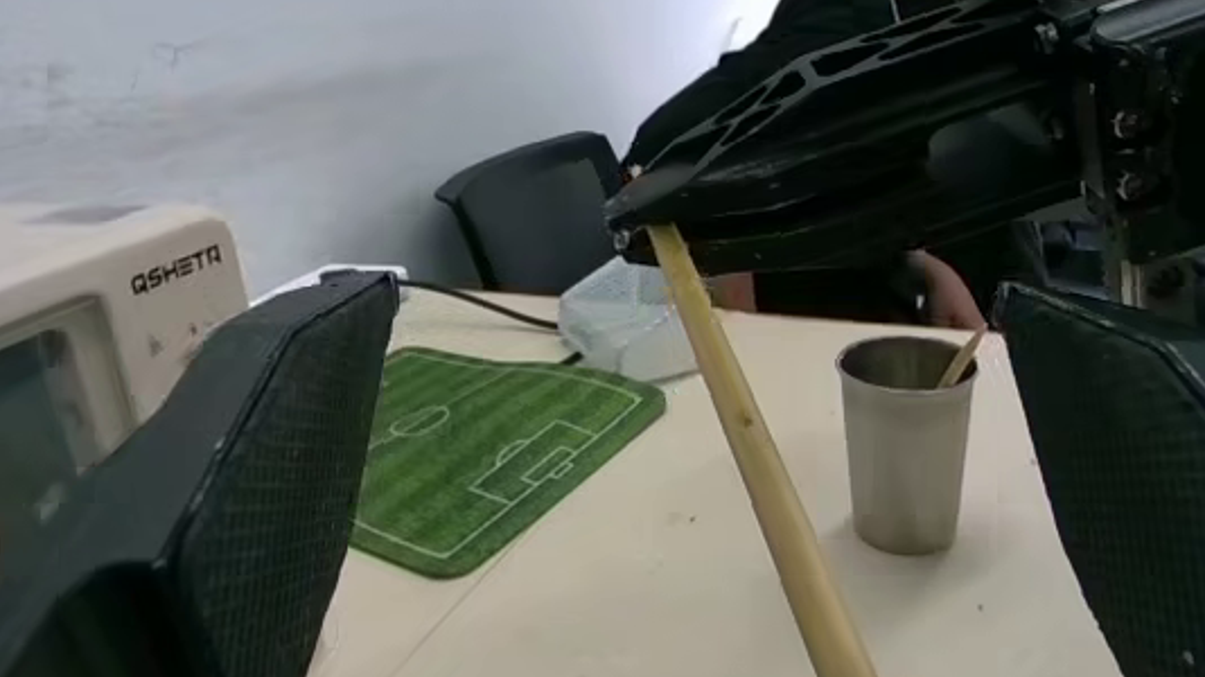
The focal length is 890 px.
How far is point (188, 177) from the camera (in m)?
0.750
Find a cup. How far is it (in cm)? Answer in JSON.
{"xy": [906, 441], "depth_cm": 37.7}
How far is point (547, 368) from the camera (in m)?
0.616
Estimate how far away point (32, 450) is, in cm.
23.2
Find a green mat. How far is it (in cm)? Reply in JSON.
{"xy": [504, 454], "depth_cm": 50.7}
